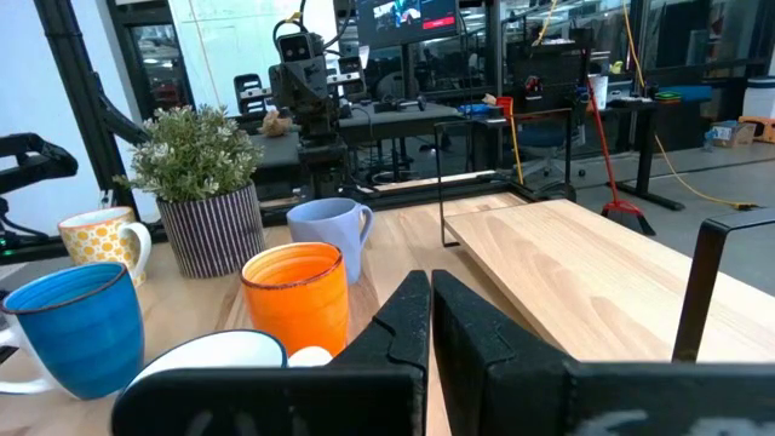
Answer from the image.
Which of the orange mug seen at (313,307) or the grey-blue mug seen at (316,228) sits with a smaller gap to the image's lower border?
The orange mug.

In the camera's view, which direction should the gripper travel to reach the grey-blue mug seen at (316,228), left or right?
Left.

